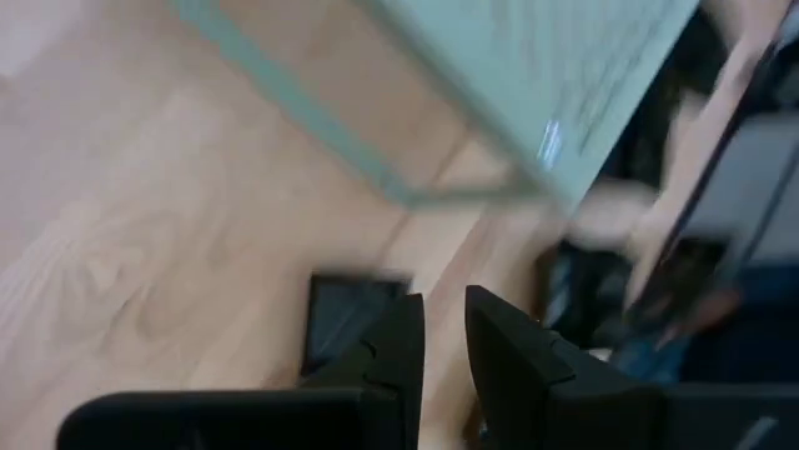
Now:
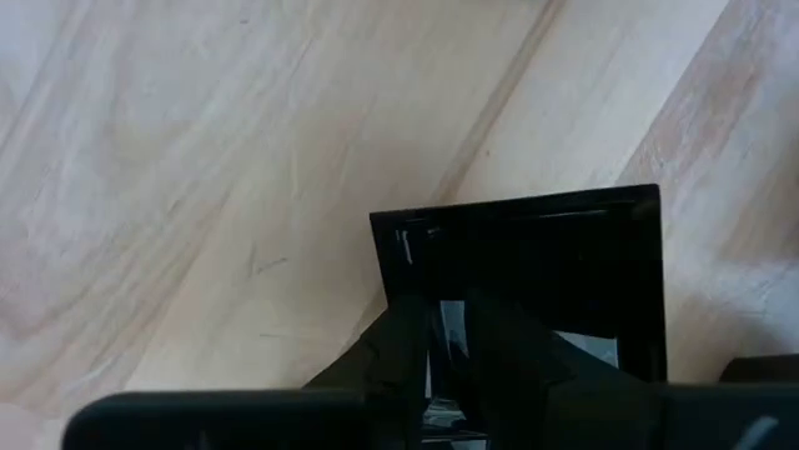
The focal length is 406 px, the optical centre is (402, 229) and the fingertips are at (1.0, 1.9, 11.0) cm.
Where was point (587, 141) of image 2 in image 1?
[420, 268]
